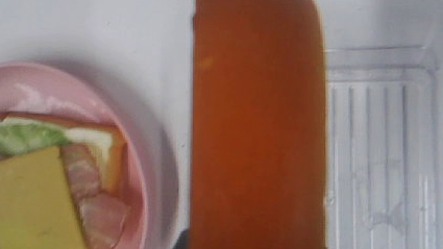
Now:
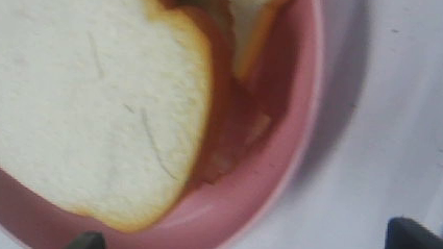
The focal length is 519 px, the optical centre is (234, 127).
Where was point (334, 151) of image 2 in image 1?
[173, 216]
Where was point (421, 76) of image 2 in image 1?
hidden
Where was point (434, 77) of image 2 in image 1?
hidden
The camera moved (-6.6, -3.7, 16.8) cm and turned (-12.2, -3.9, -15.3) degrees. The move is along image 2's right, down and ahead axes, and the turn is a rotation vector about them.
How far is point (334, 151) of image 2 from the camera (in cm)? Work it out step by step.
In image 1: (173, 216)
Lens distortion: small
Without the rotation = (173, 216) rotated by (12.2, 3.9, 15.3) degrees = (202, 91)
Disparity in x = 202 - 334 = -132 px
Pixels from centre = 202 - 234 = -32 px
Depth = (focal length * move right - pixels from centre * move ahead) / disparity = (519 * (-6.6) - (-32) * 16.8) / (-132) = (-3425.4 - (-537.6)) / (-132) = -2887.8 / (-132) = 21.9 cm
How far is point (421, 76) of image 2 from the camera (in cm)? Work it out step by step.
In image 1: hidden, so can't triangulate
Depth by eye: about 20.1 cm
